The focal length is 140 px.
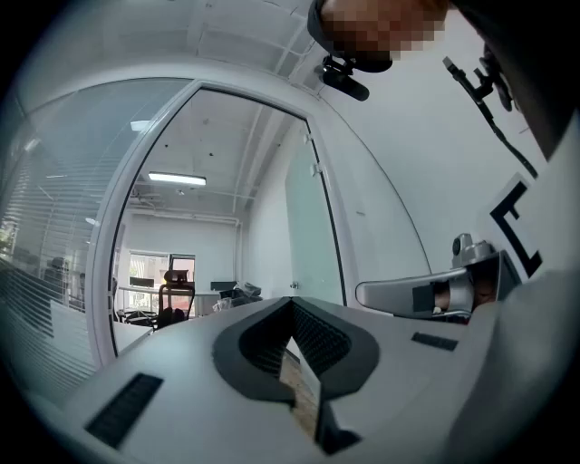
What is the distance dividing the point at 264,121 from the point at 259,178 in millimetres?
1524

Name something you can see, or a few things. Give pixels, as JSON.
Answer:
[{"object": "small handle", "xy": [293, 285]}, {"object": "glass door", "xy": [312, 230]}]

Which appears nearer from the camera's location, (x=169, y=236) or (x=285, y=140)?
(x=285, y=140)

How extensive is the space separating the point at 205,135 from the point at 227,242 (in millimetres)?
3003

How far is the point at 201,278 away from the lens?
3413 millimetres

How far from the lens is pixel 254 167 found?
2754 millimetres

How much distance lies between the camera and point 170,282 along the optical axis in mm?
1237

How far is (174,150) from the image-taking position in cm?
228.5

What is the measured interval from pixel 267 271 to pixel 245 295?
0.59 metres

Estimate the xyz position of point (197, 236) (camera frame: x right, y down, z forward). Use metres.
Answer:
(-2.885, 0.109, 3.719)

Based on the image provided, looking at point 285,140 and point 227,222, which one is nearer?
point 285,140

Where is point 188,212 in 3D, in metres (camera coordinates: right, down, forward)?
(-3.035, -0.595, 3.496)

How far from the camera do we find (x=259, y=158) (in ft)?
8.40

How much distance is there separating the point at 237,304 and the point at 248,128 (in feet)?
10.51

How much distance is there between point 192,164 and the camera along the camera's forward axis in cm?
275.9

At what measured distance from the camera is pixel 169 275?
4.101ft

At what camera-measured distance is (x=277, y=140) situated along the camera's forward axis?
2430mm
